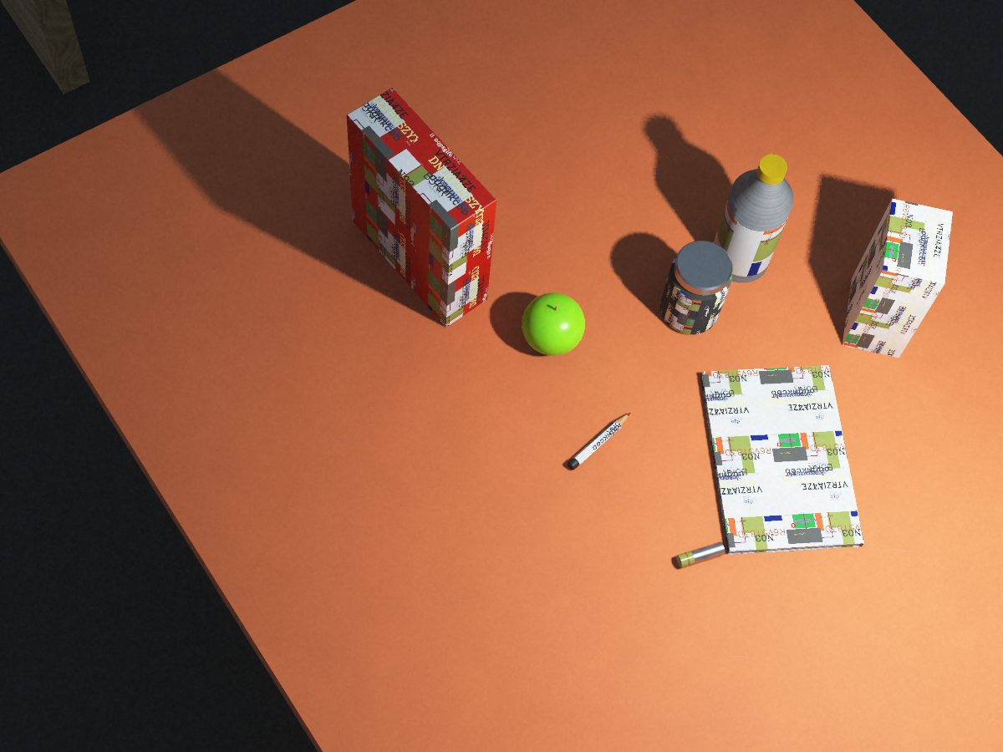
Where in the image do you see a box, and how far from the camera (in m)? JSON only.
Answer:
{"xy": [898, 277], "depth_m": 1.638}

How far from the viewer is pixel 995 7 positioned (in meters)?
2.94

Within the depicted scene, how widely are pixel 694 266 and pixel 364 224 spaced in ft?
1.26

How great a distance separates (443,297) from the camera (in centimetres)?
171.5

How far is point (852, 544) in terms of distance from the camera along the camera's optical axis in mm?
1673

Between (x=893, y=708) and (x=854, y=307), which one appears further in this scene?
(x=854, y=307)

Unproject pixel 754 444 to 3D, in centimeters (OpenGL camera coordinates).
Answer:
(27.6, -7.5, -171.1)

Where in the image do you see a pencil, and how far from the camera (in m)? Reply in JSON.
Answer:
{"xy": [597, 442], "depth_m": 1.703}

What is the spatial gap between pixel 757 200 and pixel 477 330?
1.123 feet

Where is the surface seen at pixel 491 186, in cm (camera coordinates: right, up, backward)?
(-1.2, 22.4, -185.5)

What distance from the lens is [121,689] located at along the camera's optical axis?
2278 millimetres

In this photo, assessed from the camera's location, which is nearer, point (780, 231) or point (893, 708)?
point (893, 708)

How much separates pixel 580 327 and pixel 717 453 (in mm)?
203

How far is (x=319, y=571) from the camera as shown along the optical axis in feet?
5.35

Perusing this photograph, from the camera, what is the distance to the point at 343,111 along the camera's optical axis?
189.2cm

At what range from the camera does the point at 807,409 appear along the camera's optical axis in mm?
1733

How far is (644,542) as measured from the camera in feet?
5.46

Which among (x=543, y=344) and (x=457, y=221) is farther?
(x=543, y=344)

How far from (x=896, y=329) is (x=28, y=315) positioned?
4.766ft
